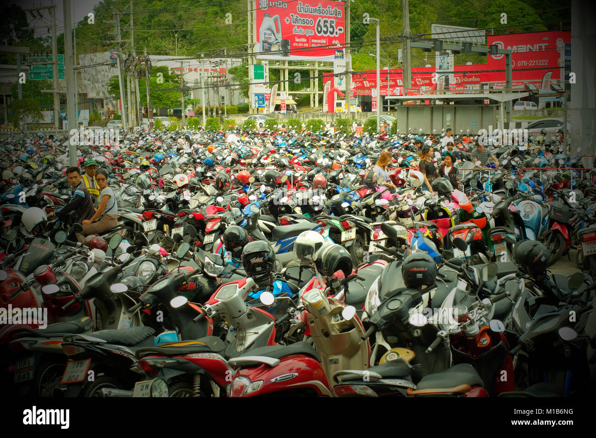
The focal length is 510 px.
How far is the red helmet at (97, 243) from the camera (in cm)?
564.1
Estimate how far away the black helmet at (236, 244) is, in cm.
467.6
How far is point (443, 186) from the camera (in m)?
7.355
